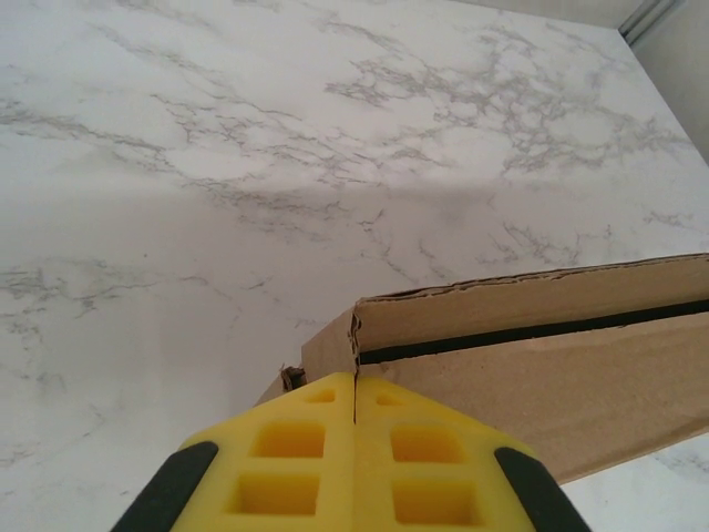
Distance to the spot at pixel 258,73 exceeds distance to the spot at pixel 328,427 by how much?
Answer: Subtracting the depth of the spot at pixel 328,427 from that of the spot at pixel 258,73 gives 12.7 inches.
Is the spot at pixel 30,95 less than 20 inches away from where the picture was taken? Yes or no?
Answer: Yes.
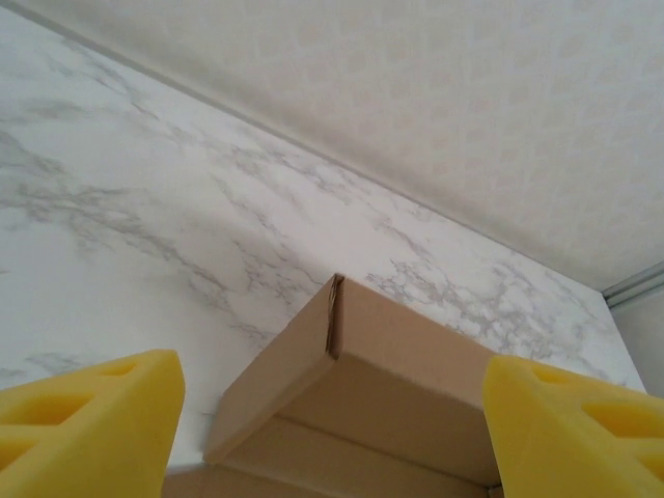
Is the spot at pixel 17,265 less than 8 inches away from where the picture was taken? Yes or no?
Answer: No.
